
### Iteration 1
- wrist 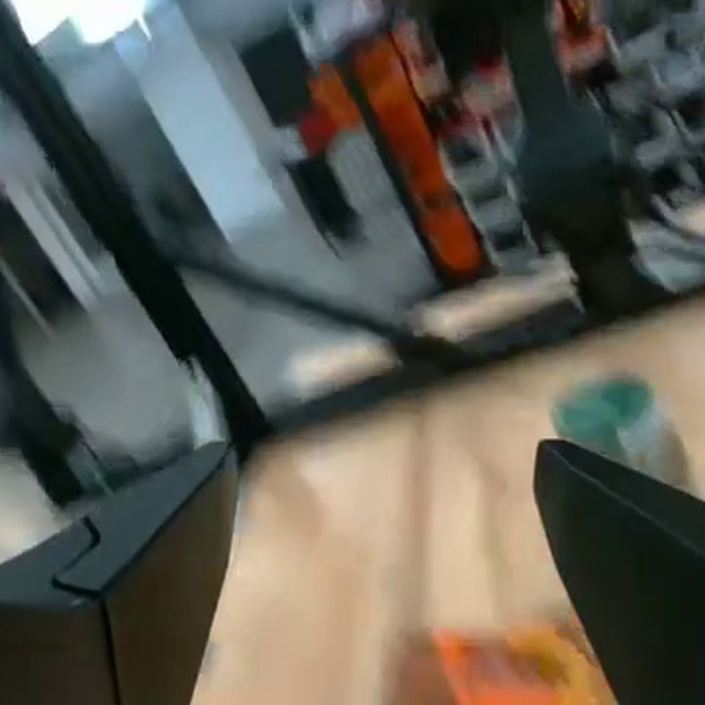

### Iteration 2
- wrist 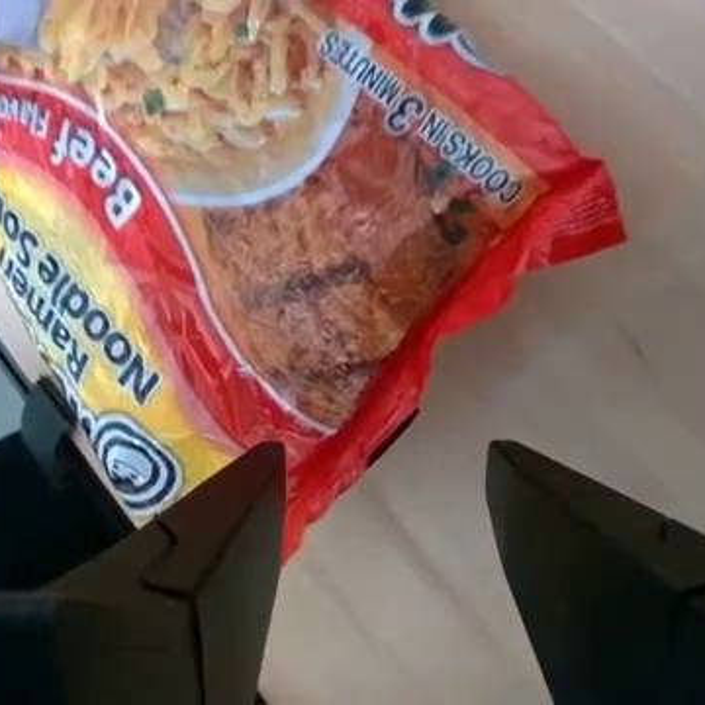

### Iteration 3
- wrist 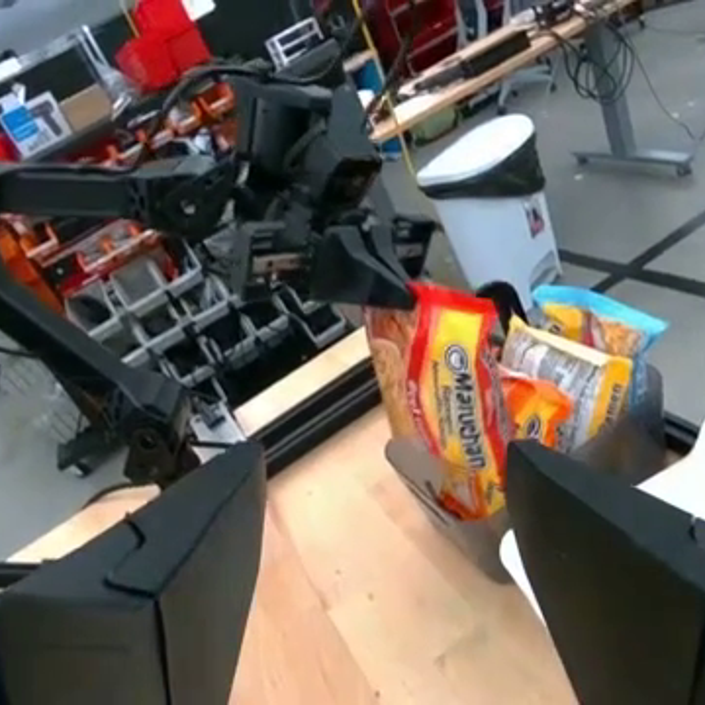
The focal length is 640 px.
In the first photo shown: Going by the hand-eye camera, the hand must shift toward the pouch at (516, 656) down.
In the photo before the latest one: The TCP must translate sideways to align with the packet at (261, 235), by 2.2 cm left.
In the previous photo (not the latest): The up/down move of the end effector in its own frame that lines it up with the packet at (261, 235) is 3.5 cm up.
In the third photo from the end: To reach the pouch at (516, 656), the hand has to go right.
